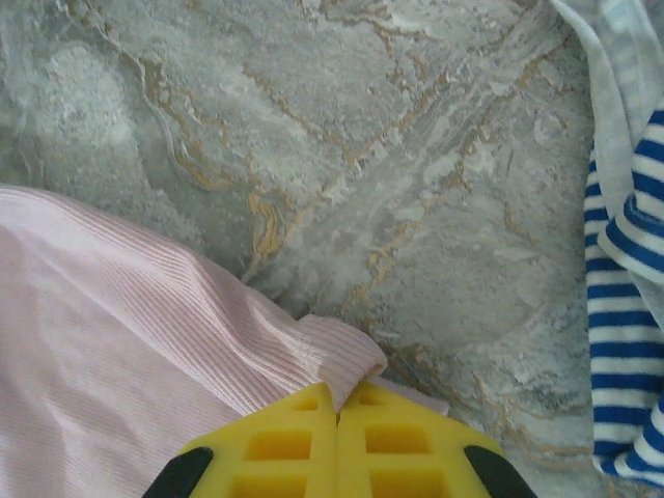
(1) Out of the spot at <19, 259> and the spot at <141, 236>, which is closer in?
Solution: The spot at <141, 236>.
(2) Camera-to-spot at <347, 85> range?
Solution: Around 17.9 cm.
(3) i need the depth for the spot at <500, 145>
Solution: I'd say 16.3 cm.
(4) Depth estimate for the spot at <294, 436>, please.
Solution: 7.1 cm from the camera.
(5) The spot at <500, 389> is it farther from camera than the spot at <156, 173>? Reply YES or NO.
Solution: NO
